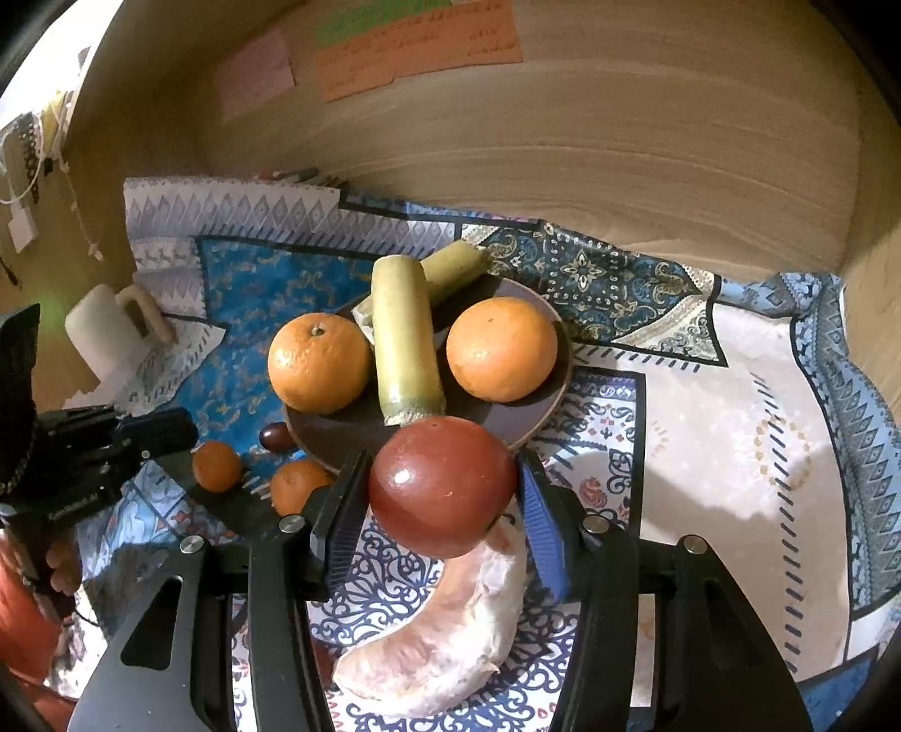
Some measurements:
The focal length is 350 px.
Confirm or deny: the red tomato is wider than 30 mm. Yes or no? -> yes
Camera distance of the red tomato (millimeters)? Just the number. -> 98
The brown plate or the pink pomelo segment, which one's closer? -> pink pomelo segment
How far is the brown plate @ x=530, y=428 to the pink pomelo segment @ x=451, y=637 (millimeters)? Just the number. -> 105
